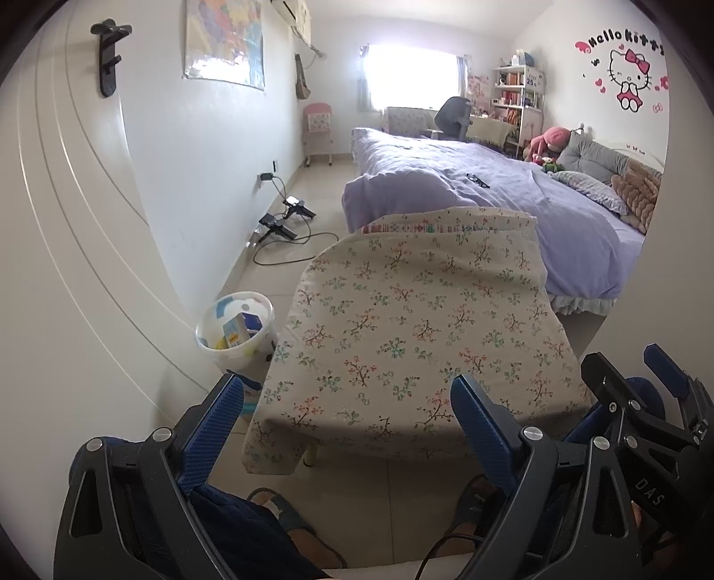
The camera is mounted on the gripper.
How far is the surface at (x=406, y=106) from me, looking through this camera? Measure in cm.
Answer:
approximately 261.0 cm
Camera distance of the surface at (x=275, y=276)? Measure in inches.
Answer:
approximately 45.8 in
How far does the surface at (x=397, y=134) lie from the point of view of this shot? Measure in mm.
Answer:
approximately 2455 mm
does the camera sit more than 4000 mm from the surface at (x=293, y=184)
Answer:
no
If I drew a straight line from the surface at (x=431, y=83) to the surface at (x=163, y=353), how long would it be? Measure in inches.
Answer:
approximately 141.9 in
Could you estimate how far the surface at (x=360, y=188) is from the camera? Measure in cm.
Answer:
approximately 58.9 cm
